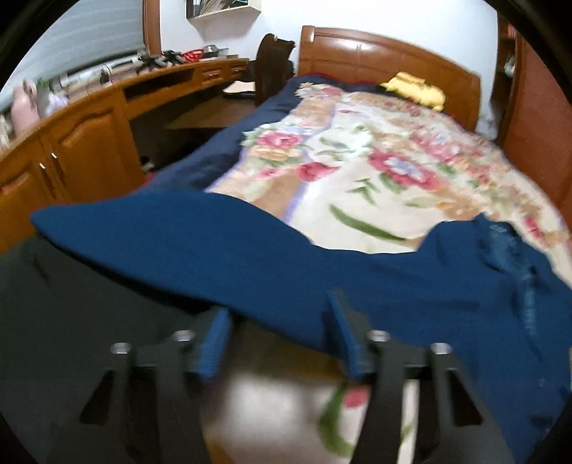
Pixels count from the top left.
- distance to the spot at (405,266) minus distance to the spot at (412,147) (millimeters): -338
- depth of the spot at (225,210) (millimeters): 148
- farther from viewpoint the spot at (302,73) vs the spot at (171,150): spot at (302,73)
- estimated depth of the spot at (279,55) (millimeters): 816
